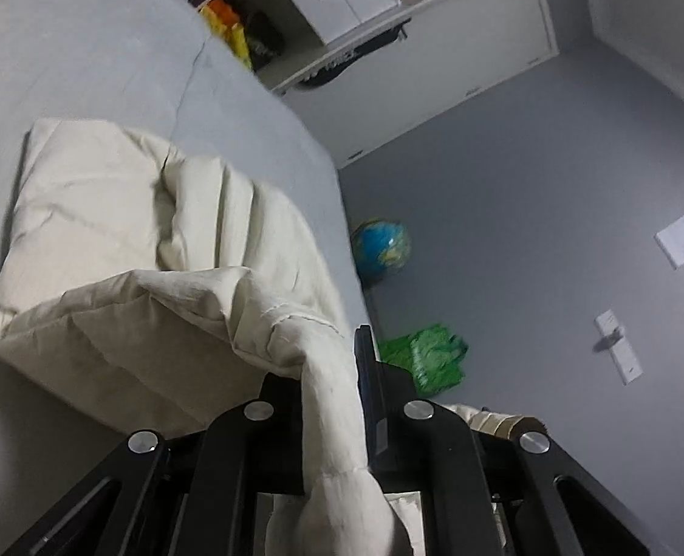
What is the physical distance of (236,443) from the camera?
6.9 centimetres

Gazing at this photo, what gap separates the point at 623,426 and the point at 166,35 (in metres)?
1.854

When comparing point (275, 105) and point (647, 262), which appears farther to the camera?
point (647, 262)

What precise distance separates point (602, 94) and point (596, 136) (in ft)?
1.344

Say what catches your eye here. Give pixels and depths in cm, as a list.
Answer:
- large cream garment (128,225): 29.1 cm
- green bag (426,356): 157.6 cm
- globe (381,245): 171.8 cm

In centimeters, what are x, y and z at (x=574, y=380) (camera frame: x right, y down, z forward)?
(94.2, 43.2, 127.1)

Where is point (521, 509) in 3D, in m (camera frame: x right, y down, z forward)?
(0.035, 0.046, 0.056)

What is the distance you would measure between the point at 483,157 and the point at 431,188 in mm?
364

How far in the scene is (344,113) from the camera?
2.166m

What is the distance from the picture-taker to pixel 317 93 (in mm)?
2024

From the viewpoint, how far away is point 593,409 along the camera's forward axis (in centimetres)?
116.9

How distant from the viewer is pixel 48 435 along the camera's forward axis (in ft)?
0.483

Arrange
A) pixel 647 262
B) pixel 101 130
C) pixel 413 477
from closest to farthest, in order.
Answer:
pixel 413 477, pixel 101 130, pixel 647 262

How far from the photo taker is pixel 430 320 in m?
1.742

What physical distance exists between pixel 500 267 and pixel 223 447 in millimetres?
1783

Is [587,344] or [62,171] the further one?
[587,344]

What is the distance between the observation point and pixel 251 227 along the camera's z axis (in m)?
0.371

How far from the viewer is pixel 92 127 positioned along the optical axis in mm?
280
